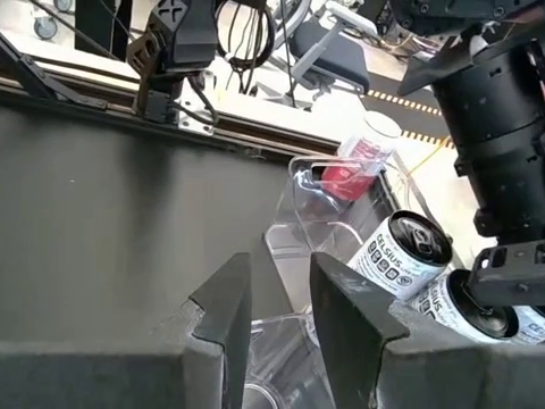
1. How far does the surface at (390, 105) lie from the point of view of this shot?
126.3 inches
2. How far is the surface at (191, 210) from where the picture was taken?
17.3 inches
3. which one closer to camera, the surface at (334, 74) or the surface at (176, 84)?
the surface at (176, 84)
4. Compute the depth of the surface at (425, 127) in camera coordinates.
124.1 inches
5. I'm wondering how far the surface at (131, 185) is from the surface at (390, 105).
122.8 inches
